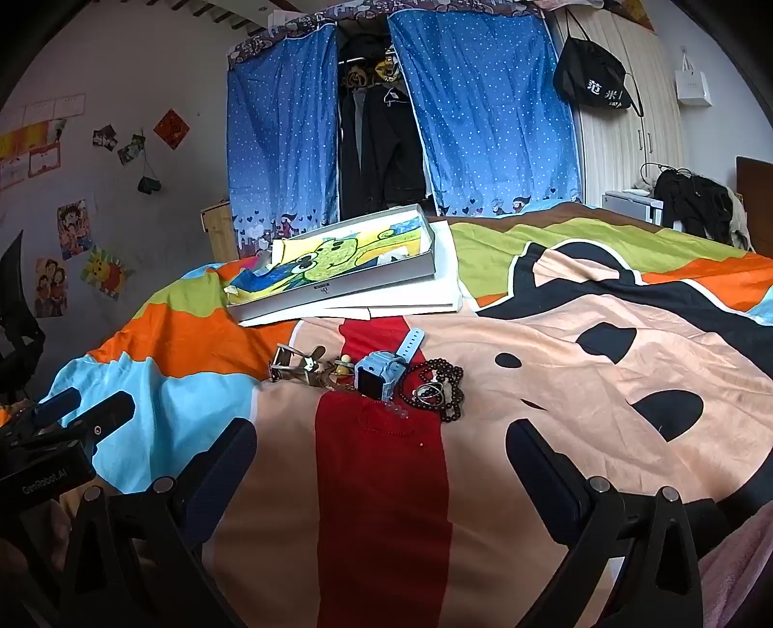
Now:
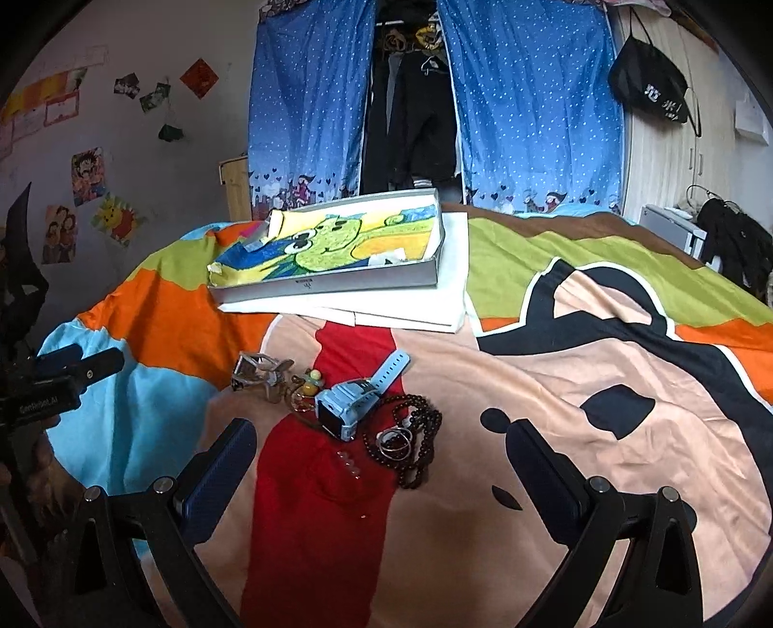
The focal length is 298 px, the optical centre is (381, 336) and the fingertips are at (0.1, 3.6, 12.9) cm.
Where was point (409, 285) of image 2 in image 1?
[412, 278]
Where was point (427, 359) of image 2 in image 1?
[439, 334]
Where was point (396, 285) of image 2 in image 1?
[400, 279]
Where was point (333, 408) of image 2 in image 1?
[373, 369]
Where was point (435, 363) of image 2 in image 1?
[445, 336]
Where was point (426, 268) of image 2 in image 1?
[425, 261]
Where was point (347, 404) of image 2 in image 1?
[385, 364]
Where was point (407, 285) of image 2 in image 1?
[409, 278]
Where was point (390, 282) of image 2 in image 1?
[395, 278]
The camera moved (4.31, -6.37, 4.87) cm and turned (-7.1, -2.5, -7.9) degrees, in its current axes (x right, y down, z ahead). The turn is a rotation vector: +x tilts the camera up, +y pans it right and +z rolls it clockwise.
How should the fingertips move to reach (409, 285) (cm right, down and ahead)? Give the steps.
Same point in image 1: (412, 278)
Lens distortion: small
Without the rotation = (412, 278) rotated by (7.1, 2.5, 7.9) degrees = (437, 244)
Shift in y = 244 - 285 = -41 px
Pixels from centre = 244 - 336 = -92 px
Depth = (focal length * move down - pixels from centre * move ahead) / shift = (298 * (-6.37) - (-92) * 4.87) / (-41) = (-1898.26 - (-448.04)) / (-41) = -1450.22 / (-41) = 35.4 cm
Right of the camera = (x - centre x) * depth / focal length = (409 - 381) * 35.4 / 298 = 3.3 cm
Down from the camera = (y - centre y) * depth / focal length = (285 - 336) * 35.4 / 298 = -6.1 cm
From the fingertips = (right, down, depth) - fingertips = (3.3, -6.1, 35.4) - (0.1, 3.6, 12.9) = (3.2, -9.7, 22.5) cm
Between the fingers? no
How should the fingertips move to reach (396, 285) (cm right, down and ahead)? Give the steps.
Same point in image 1: (400, 279)
Lens distortion: small
Without the rotation = (400, 279) rotated by (7.1, 2.5, 7.9) degrees = (424, 244)
Shift in y = 244 - 285 = -41 px
Pixels from centre = 244 - 336 = -92 px
Depth = (focal length * move down - pixels from centre * move ahead) / shift = (298 * (-6.37) - (-92) * 4.87) / (-41) = (-1898.26 - (-448.04)) / (-41) = -1450.22 / (-41) = 35.4 cm
Right of the camera ≈ 1.7 cm
Down from the camera ≈ -6.2 cm
From the fingertips = (right, down, depth) - fingertips = (1.7, -6.2, 35.4) - (0.1, 3.6, 12.9) = (1.6, -9.8, 22.5) cm
Between the fingers? no
